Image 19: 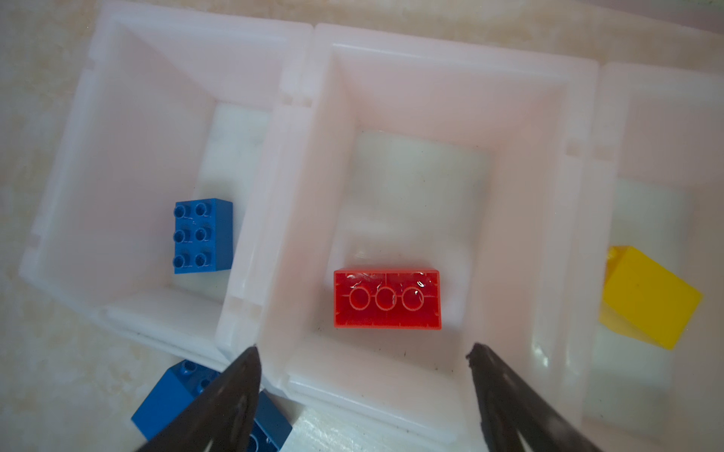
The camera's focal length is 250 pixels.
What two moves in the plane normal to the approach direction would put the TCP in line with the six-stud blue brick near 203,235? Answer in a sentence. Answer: Translate 0.110 meters left and 0.002 meters up.
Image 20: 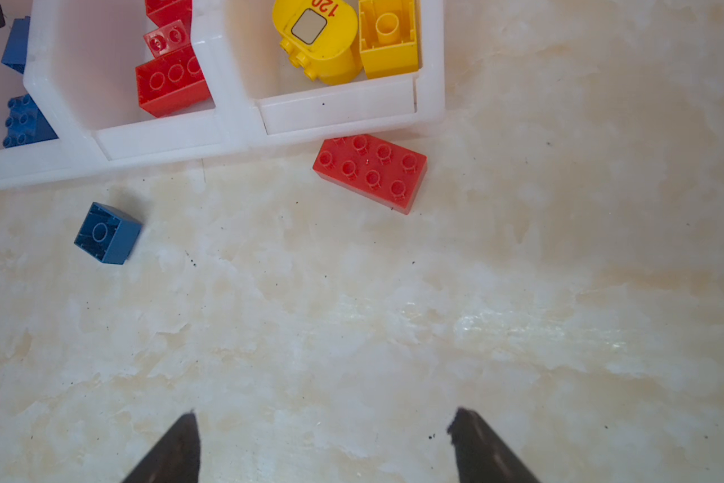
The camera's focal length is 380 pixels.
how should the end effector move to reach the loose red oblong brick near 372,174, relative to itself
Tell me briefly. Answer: Estimate: 0.028 meters right, 0.011 meters up and 0.153 meters forward.
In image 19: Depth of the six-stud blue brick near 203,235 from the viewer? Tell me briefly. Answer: About 0.173 meters from the camera.
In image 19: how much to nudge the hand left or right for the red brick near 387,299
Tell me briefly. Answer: Just about 0.014 meters right.
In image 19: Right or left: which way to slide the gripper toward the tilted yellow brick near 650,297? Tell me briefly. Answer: Right, no doubt.
